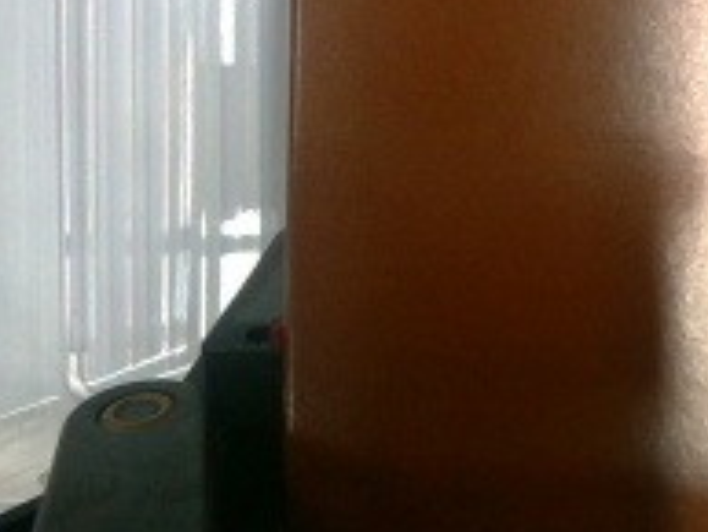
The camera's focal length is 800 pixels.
Question: Guess how far pixel column 27, row 82 is from the lens.
A: 15.9 centimetres
B: 32.2 centimetres
C: 22.6 centimetres
Answer: C: 22.6 centimetres

Question: Guess how far pixel column 376, row 269 is from the lens.
A: 11.0 centimetres
B: 7.0 centimetres
C: 4.5 centimetres
D: 2.9 centimetres
Answer: B: 7.0 centimetres

Question: Guess how far pixel column 243, row 100 is from the lens.
A: 31.9 centimetres
B: 21.2 centimetres
C: 48.1 centimetres
Answer: B: 21.2 centimetres

Question: Guess how far pixel column 522, row 390 is from the lens.
A: 6.7 centimetres
B: 13.1 centimetres
Answer: A: 6.7 centimetres

